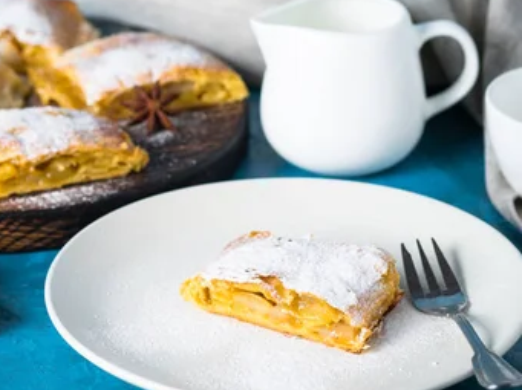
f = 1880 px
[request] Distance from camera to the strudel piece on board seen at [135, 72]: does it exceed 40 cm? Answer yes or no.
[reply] yes
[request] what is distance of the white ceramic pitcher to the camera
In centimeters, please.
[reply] Estimated at 93.2 cm.
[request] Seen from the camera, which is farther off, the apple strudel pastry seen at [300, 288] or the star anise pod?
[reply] The farther one is the star anise pod.
